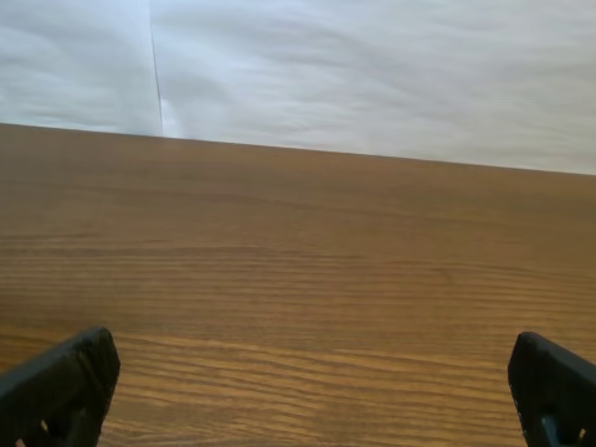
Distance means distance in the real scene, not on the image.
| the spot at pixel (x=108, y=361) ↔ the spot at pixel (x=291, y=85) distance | 54 cm. |
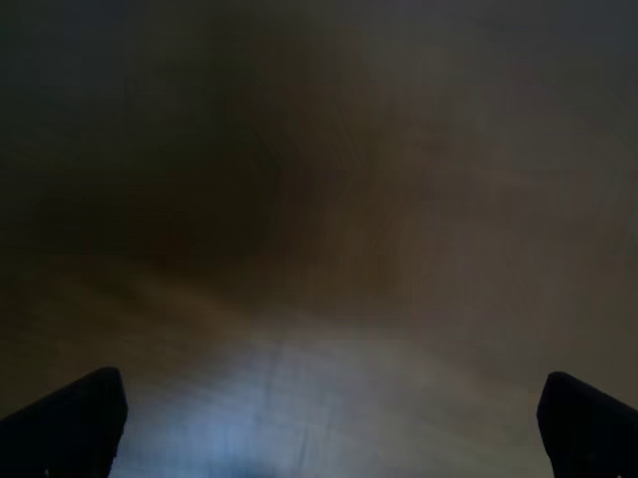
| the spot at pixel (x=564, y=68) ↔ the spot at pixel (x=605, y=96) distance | 4 cm. |
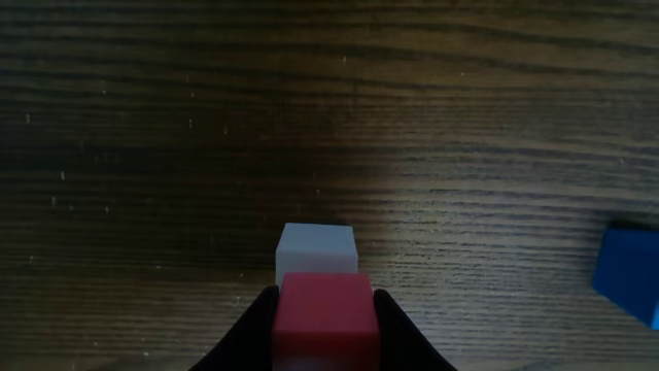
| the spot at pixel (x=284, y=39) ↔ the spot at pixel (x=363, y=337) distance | 10 cm. |
